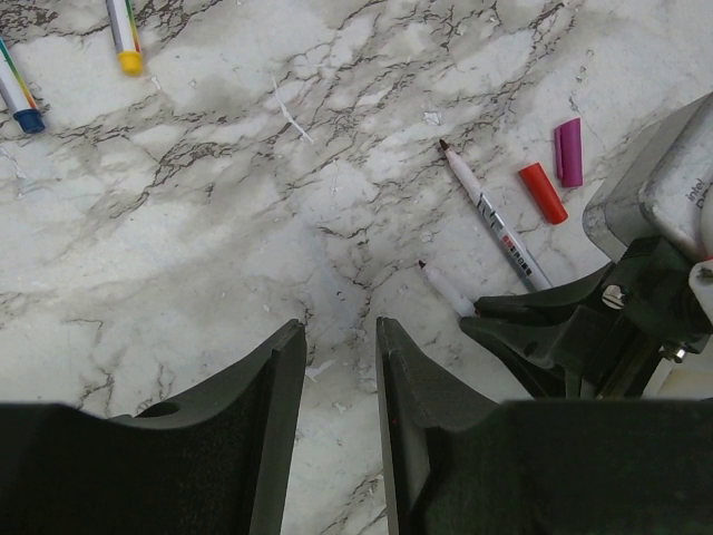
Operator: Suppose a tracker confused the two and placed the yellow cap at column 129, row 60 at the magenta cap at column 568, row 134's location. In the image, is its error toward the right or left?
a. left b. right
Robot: b
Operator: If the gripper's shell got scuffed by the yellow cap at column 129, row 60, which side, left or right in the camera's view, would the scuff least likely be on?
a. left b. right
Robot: b
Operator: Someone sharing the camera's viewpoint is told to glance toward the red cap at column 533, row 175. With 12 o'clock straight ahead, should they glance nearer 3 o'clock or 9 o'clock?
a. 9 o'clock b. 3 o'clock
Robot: b
